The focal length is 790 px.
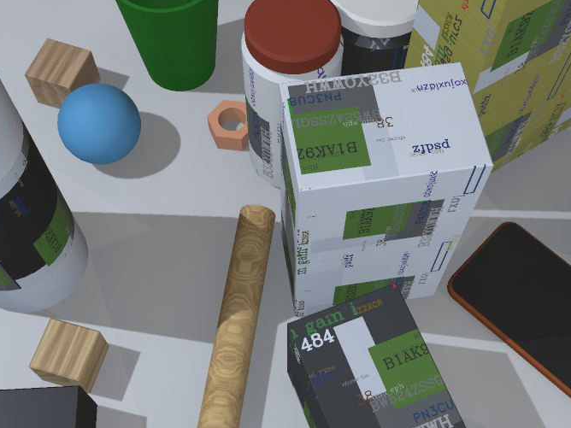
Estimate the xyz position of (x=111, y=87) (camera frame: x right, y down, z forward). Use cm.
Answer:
(-12.0, -8.7, 54.9)

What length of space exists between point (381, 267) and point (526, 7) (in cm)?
17.1

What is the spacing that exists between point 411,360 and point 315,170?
0.388ft

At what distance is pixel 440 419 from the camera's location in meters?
0.399

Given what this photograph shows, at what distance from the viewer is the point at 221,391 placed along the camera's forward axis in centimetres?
47.7

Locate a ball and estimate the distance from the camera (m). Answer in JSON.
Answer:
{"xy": [99, 123], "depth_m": 0.532}

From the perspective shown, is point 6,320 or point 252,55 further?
point 6,320

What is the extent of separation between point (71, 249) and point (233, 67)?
0.660ft

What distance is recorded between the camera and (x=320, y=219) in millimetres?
398

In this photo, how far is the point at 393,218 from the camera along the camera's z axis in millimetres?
411

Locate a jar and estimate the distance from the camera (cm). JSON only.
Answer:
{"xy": [280, 57], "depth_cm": 43.6}

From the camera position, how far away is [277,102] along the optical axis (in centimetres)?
47.0

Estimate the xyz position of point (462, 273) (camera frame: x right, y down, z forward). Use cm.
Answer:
(12.0, 4.1, 53.0)

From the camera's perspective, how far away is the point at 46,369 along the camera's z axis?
0.476 meters

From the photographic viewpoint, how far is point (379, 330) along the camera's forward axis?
0.421 meters

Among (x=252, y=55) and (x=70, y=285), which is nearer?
(x=252, y=55)

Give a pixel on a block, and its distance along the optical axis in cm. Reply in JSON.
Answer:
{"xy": [60, 72], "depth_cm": 57.2}

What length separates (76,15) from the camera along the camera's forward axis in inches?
25.21

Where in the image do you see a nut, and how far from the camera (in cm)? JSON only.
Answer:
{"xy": [226, 115], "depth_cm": 58.7}

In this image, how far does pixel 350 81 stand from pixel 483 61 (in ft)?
0.245
